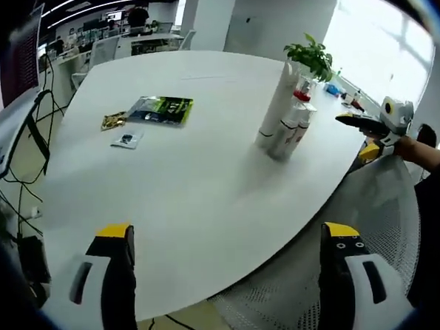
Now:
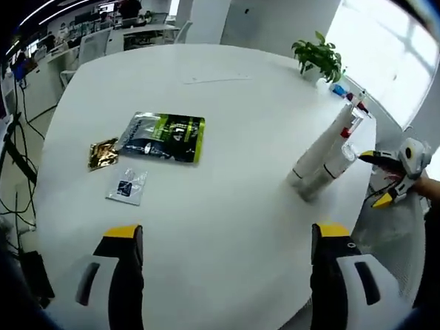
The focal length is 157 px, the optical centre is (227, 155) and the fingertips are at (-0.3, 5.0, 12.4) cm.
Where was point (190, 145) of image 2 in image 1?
[179, 115]
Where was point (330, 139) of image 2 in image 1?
[281, 96]
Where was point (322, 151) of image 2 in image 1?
[278, 109]
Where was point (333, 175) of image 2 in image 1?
[289, 126]
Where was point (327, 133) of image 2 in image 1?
[277, 92]
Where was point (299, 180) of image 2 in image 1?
[265, 138]
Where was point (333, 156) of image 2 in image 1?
[287, 110]
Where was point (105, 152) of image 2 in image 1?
[115, 119]
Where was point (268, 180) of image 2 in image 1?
[240, 142]
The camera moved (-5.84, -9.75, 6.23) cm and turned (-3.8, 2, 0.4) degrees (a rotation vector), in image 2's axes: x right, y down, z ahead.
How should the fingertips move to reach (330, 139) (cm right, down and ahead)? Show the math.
Same point in image 1: (281, 96)
Lens distortion: too large to triangulate
Estimated depth ≈ 18.0 cm
Right of the camera ≈ 14.0 cm
Down from the camera ≈ -2.1 cm
From the fingertips = (right, down, depth) - fingertips = (14.0, -2.1, 18.0) - (-0.3, 5.0, 12.4) = (14.3, -7.1, 5.6) cm
Between the fingers? no
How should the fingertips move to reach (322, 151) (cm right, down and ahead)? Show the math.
Same point in image 1: (278, 109)
Lens distortion: too large to triangulate
Estimated depth ≈ 19.9 cm
Right of the camera ≈ 13.8 cm
Down from the camera ≈ -0.5 cm
From the fingertips = (right, down, depth) - fingertips = (13.8, -0.5, 19.9) - (-0.3, 5.0, 12.4) = (14.1, -5.5, 7.5) cm
Between the fingers? no
